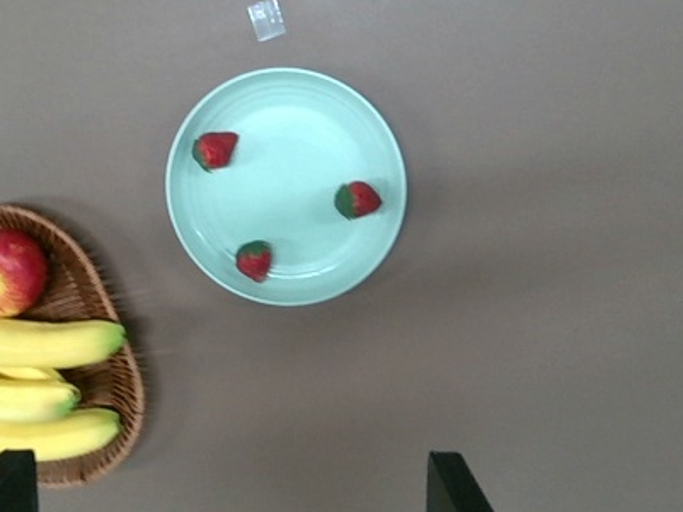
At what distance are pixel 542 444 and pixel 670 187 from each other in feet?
0.809

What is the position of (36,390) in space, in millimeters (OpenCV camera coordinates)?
(-261, 116, 548)

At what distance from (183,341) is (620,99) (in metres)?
0.421

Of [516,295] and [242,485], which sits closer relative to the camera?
[516,295]

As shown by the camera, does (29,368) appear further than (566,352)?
No

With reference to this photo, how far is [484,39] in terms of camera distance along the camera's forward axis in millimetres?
522

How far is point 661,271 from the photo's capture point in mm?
569

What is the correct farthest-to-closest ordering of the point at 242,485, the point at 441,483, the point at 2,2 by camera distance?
1. the point at 242,485
2. the point at 2,2
3. the point at 441,483

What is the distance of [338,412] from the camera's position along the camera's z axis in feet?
2.013

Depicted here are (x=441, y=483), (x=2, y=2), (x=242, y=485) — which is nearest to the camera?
(x=441, y=483)

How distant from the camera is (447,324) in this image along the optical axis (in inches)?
23.11

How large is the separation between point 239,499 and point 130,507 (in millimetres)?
112

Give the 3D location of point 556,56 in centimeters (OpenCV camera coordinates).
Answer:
(16.7, -15.6, 52.4)

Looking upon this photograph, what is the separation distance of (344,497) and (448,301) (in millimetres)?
216

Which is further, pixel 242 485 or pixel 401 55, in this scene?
pixel 242 485

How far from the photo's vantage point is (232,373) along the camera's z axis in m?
0.607

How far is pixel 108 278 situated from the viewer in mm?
586

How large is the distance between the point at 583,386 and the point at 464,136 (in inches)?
9.55

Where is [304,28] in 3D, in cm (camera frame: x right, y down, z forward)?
(-3.1, -18.4, 52.2)

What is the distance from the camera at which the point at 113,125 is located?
1.795ft

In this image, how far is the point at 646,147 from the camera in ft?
1.778

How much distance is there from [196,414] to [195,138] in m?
0.262

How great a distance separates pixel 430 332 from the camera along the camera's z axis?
59.0 cm
